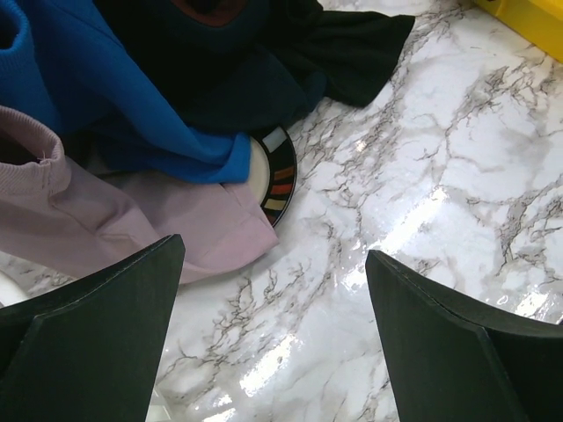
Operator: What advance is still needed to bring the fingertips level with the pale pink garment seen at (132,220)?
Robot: 0.129 m.
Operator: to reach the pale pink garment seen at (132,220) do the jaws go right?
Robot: no
